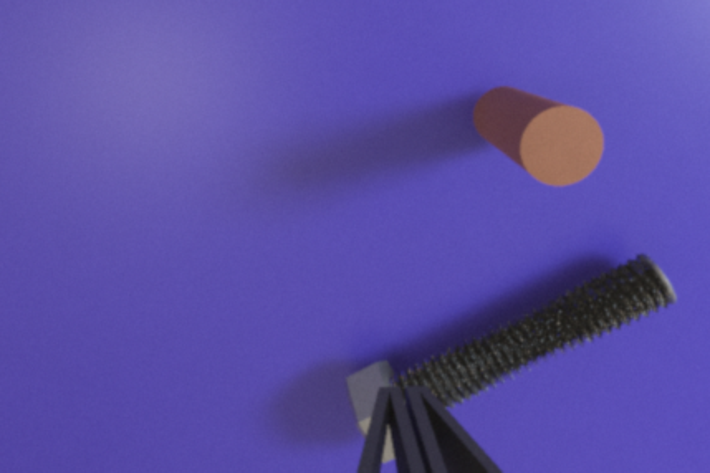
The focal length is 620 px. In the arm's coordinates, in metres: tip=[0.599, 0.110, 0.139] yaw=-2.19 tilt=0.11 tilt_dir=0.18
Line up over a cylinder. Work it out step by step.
Cylinder: at (540, 134)
Spot straight below the gripper: (373, 184)
Offset right in the image ≈ 0.040 m
Offset up in the image ≈ 0.027 m
Image right, in the arm's axes = (cos(yaw), sin(yaw)) = (cos(-2.19), sin(-2.19)) = (-0.580, -0.814)
Image up, in the arm's axes = (-sin(yaw), cos(yaw)) = (0.814, -0.580)
Move = offset right × image right + offset up × image up = 0.040 × (-0.580, -0.814) + 0.027 × (0.814, -0.580) = (-0.001, -0.048) m
New position = tip + move = (0.599, 0.110) + (-0.001, -0.048) = (0.598, 0.062) m
Distance to move = √((-0.001)² + (-0.048)²) = 0.048 m
Lined up already (within 0.02 m)? 0.048 ≥ 0.02, so no
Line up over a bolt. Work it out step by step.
Bolt: at (520, 343)
Spot straight below the gripper: (373, 184)
Offset right in the image ≈ 0.050 m
Offset up in the image ≈ -0.051 m
Image right, in the arm's axes = (cos(yaw), sin(yaw)) = (cos(-2.19), sin(-2.19)) = (-0.580, -0.814)
Image up, in the arm's axes = (-sin(yaw), cos(yaw)) = (0.814, -0.580)
Move = offset right × image right + offset up × image up = 0.050 × (-0.580, -0.814) + (-0.051) × (0.814, -0.580) = (-0.071, -0.011) m
New position = tip + move = (0.599, 0.110) + (-0.071, -0.011) = (0.528, 0.099) m
Distance to move = √((-0.071)² + (-0.011)²) = 0.072 m
Lined up already (within 0.02 m)? 0.072 ≥ 0.02, so no
